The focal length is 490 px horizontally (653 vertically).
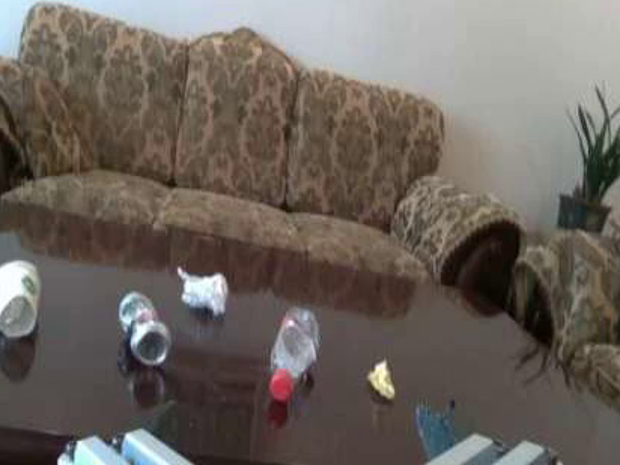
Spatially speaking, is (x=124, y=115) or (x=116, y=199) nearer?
(x=116, y=199)

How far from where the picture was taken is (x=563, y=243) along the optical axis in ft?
5.897

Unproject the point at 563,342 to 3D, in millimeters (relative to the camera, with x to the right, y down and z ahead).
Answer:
(849, 278, 1711)

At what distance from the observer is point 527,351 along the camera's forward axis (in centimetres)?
123.7

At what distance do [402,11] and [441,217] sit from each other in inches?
42.22

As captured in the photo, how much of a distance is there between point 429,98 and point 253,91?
3.448ft

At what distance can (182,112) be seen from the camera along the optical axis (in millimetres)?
2331

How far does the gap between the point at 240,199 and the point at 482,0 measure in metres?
1.613

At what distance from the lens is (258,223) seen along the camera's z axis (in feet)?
6.284

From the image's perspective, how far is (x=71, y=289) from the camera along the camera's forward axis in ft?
3.001

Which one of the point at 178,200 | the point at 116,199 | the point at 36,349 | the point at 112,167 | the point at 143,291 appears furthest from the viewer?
the point at 112,167

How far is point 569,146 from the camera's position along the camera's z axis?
304.5 cm

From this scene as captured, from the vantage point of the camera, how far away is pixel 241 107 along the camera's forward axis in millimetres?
2369

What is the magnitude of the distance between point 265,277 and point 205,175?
1.188 m

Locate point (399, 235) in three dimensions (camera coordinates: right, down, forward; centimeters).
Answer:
(42.4, 1.0, 239.2)

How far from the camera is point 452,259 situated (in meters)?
1.961

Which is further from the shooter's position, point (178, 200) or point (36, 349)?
point (178, 200)

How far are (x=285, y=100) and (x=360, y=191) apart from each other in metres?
0.503

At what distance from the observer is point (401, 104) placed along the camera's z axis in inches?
99.09

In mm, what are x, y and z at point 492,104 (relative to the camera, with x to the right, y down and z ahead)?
(1039, -548, 2919)

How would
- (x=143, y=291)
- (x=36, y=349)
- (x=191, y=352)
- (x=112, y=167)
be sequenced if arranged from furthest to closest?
1. (x=112, y=167)
2. (x=143, y=291)
3. (x=191, y=352)
4. (x=36, y=349)

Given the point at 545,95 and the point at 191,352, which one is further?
the point at 545,95

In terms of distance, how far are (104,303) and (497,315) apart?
3.535 ft
